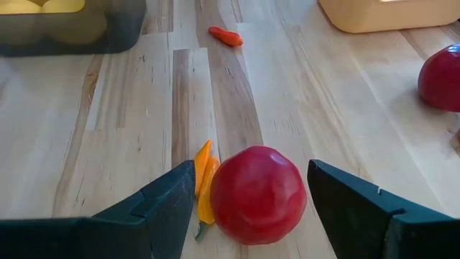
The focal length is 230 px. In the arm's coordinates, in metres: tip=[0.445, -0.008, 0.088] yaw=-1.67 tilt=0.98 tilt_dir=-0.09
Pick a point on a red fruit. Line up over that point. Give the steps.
Red fruit: pixel (256, 194)
Where the gripper would land: (252, 197)
Offset right in the picture ≈ 0.003 m
Offset up in the picture ≈ 0.001 m
Picture right, in the arm's axes = (cos(yaw), sin(yaw)) = (cos(-1.67), sin(-1.67)) = (-0.099, -0.995)
Picture up, in the arm's axes = (-sin(yaw), cos(yaw)) = (0.995, -0.099)
Move = offset right × picture right + offset up × picture up = 0.003 × (-0.099, -0.995) + 0.001 × (0.995, -0.099) = (0.001, -0.003) m
New position = tip + move = (0.445, -0.008) + (0.001, -0.003) = (0.446, -0.011) m
Length of the move = √(0.001² + (-0.003)²) = 0.003 m
Lined up to begin with (within 0.02 m)? 0.003 < 0.02, so yes
